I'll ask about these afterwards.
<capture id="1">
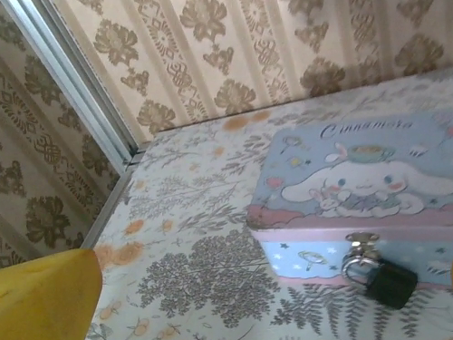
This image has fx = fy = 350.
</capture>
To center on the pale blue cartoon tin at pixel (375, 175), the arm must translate right.
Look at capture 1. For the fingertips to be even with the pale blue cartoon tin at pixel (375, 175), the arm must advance 162 mm.
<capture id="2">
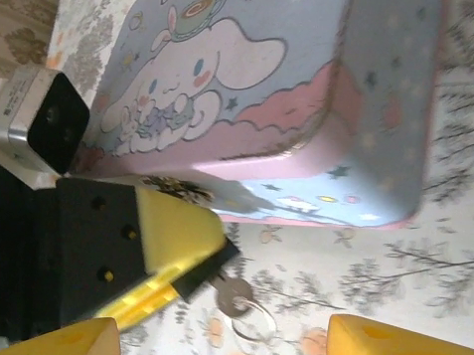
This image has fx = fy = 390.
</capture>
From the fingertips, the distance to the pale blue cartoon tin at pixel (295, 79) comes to 74 mm.
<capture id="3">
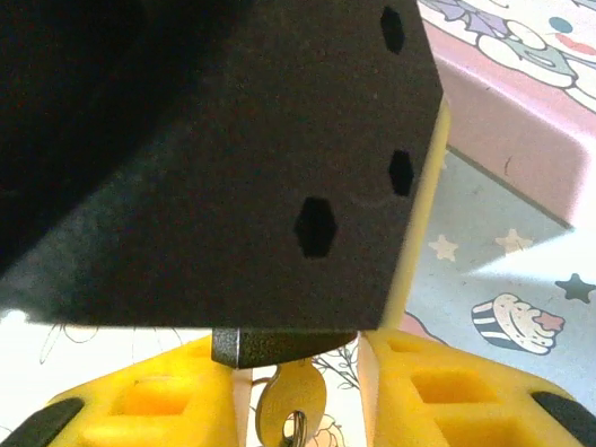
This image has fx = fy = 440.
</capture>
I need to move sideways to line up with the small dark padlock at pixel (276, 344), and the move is 5 mm left.
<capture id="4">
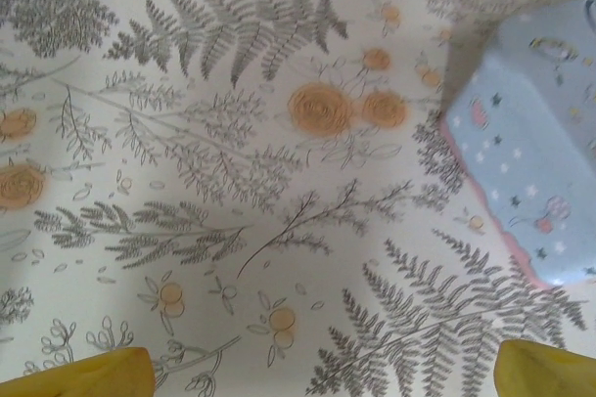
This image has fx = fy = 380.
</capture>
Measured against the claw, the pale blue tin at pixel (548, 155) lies right.
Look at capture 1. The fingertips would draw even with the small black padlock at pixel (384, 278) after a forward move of 110 mm.
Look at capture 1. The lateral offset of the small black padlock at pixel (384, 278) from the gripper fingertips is 80 mm right.
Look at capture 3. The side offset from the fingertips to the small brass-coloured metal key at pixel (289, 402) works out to 3 mm left.
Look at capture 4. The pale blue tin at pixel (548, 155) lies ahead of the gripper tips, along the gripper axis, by 97 mm.
